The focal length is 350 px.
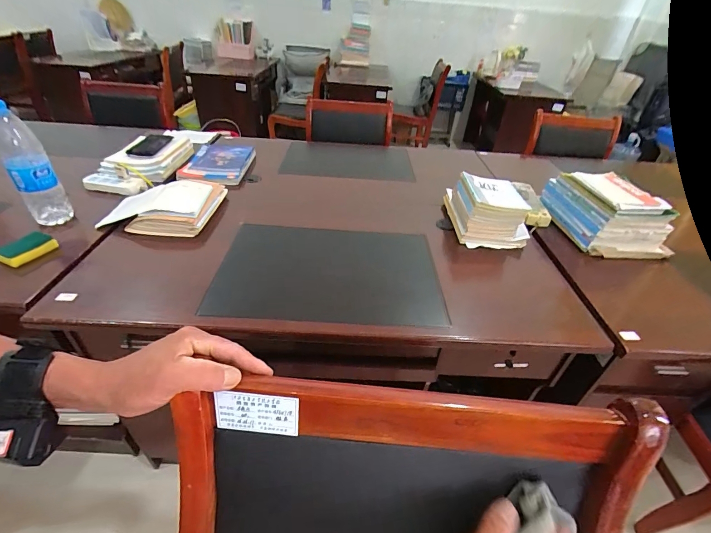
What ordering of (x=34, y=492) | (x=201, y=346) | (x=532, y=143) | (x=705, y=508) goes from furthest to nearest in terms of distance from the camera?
(x=532, y=143) > (x=34, y=492) > (x=705, y=508) > (x=201, y=346)

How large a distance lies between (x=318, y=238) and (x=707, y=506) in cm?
126.0

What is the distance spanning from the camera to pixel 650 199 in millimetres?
969

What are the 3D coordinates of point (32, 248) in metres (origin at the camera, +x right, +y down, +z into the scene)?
(-0.798, -0.045, 0.859)

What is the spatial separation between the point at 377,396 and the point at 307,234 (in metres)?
0.697

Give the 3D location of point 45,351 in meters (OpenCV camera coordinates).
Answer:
(-0.273, 0.075, 0.306)

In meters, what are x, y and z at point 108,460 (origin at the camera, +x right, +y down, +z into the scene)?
(-0.864, 0.677, 1.214)

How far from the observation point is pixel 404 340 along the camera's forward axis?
0.734 metres

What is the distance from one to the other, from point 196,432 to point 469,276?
81.4 cm

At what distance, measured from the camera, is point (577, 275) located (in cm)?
99.7

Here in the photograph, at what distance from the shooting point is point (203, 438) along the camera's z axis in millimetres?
331

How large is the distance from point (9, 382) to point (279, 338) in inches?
17.90

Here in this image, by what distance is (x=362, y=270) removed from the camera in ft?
2.978

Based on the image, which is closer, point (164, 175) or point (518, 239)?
point (518, 239)

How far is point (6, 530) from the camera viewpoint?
104.0 cm

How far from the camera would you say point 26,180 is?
91.0 cm

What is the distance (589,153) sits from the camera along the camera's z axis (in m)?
1.967

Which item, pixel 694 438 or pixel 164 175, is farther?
pixel 164 175

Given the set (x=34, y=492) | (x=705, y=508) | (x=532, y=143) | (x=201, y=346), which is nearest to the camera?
(x=201, y=346)

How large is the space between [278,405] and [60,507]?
129.7 cm

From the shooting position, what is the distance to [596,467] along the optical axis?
349 millimetres

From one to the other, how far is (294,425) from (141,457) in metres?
1.236

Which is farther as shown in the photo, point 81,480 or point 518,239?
point 81,480
